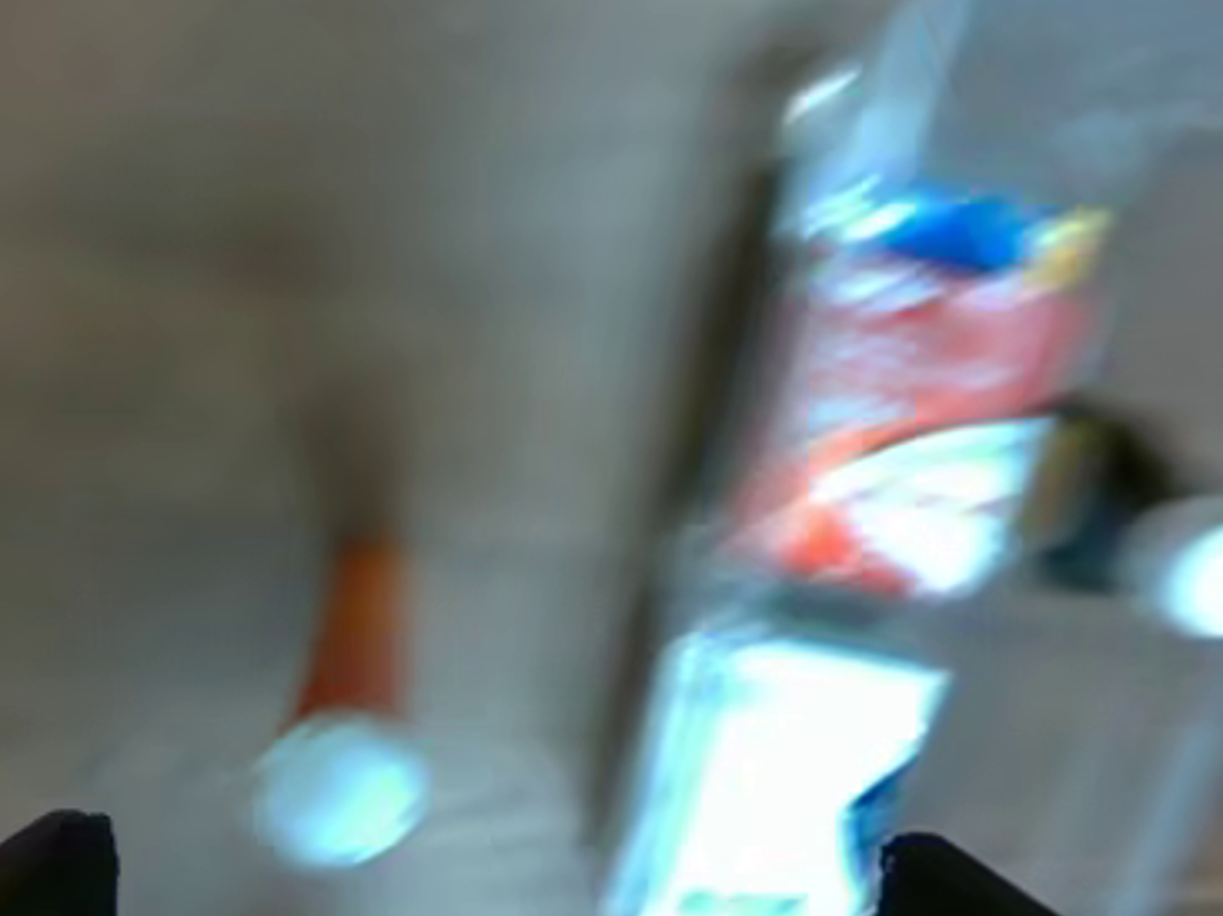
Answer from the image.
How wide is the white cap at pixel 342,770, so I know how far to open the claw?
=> 1.4 inches
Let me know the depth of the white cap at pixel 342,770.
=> 8.8 inches
